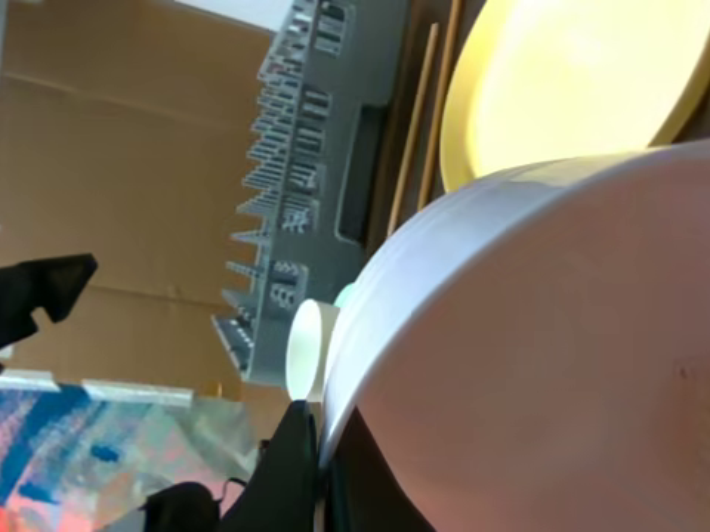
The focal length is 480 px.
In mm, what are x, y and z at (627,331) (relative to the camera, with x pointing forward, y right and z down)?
(135, 72, 18)

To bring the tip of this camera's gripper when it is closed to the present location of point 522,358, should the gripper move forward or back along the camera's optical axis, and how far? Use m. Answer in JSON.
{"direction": "forward", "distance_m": 0.041}

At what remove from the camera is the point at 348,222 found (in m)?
0.513

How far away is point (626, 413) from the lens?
14.1cm

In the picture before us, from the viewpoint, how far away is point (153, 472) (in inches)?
39.84

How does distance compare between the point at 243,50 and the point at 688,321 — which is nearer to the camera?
the point at 688,321

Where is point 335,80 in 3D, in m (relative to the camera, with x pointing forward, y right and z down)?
(0.503, -0.022, -0.195)

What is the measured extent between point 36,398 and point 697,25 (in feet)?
3.736

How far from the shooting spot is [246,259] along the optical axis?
1.025 meters

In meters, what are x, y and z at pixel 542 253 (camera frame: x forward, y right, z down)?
(0.120, 0.045, -0.003)

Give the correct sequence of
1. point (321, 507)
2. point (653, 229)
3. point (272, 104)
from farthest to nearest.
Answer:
point (272, 104) → point (653, 229) → point (321, 507)

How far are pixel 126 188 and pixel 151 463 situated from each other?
1.952 feet

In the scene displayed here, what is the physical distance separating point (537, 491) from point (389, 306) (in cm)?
9.2

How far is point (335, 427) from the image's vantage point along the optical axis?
2.96 inches

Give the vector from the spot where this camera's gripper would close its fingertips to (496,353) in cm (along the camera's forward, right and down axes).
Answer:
(3.8, 4.6, -1.1)

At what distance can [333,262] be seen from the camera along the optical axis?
19.95 inches

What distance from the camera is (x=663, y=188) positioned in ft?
0.352

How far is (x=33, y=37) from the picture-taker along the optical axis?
2.828 ft

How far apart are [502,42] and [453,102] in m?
0.048

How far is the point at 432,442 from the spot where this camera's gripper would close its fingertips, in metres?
0.052

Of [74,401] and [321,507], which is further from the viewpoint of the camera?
[74,401]

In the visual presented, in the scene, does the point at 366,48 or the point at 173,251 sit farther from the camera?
the point at 173,251

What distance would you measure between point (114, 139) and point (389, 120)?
0.671 m

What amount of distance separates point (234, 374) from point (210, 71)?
65.0 cm

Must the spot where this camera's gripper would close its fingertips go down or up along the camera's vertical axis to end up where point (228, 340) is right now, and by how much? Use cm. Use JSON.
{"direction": "down", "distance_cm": 7.3}

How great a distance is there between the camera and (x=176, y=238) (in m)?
0.975

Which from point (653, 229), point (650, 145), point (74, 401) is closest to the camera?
point (653, 229)
